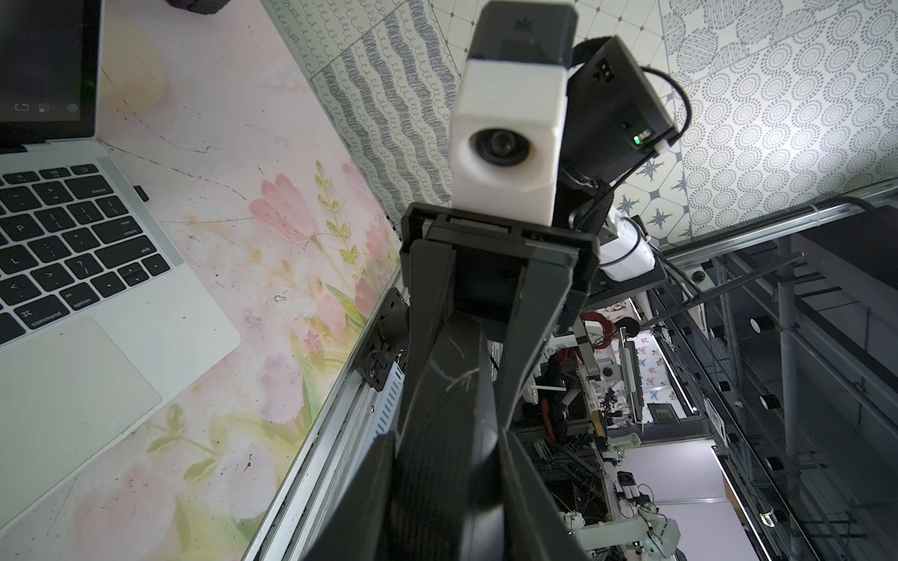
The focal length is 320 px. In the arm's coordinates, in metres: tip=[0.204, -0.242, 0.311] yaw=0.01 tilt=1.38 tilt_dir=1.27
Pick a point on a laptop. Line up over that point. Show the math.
Laptop: pixel (117, 328)
Where the gripper would land: (71, 524)
Offset right in the picture ~ -0.047 m, ignoring height (the point only appears right of the landing spot because of the viewpoint)
Offset up in the picture ~ 0.116 m
Picture right, in the arm's axes = (cos(yaw), sin(yaw)) = (cos(0.01), sin(0.01)) = (1.000, 0.010)
Picture up, in the arm's axes = (-sin(yaw), cos(yaw)) = (-0.010, 1.000)
Move = offset right * picture right + offset up * picture up = -0.047 * (1.000, 0.010) + 0.116 * (-0.010, 1.000) = (-0.048, 0.116) m
New position = tip + move = (0.204, -0.242) + (-0.048, 0.116) = (0.156, -0.126) m
Length of the move = sqrt((-0.048)**2 + 0.116**2) = 0.126 m
Lined up before moving (within 0.02 m)? 0.126 >= 0.02, so no
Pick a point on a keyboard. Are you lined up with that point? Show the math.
Keyboard: pixel (76, 248)
Where the gripper would land: (71, 524)
Offset right in the picture ~ -0.099 m
Offset up in the picture ~ 0.157 m
Picture right, in the arm's axes = (cos(yaw), sin(yaw)) = (cos(0.01), sin(0.01)) = (1.000, 0.010)
Picture up, in the arm's axes = (-sin(yaw), cos(yaw)) = (-0.010, 1.000)
Move = offset right * picture right + offset up * picture up = -0.099 * (1.000, 0.010) + 0.157 * (-0.010, 1.000) = (-0.101, 0.156) m
New position = tip + move = (0.204, -0.242) + (-0.101, 0.156) = (0.103, -0.086) m
Length of the move = sqrt((-0.101)**2 + 0.156**2) = 0.186 m
Lined up (within 0.02 m)? 0.186 >= 0.02, so no
